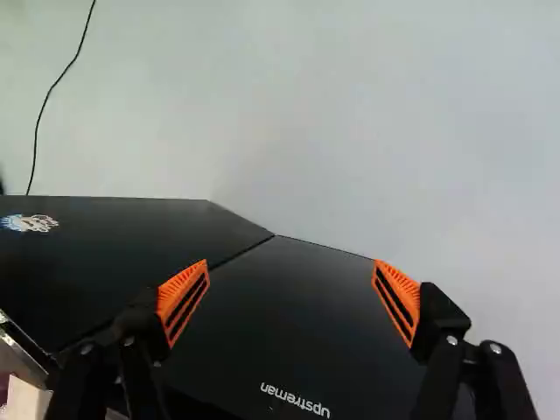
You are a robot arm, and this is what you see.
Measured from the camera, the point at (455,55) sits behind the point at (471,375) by 0.658m.
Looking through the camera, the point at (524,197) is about 0.744m away.
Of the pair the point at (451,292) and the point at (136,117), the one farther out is the point at (136,117).
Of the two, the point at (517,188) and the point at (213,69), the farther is the point at (213,69).
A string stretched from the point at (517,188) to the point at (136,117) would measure 1.751m.
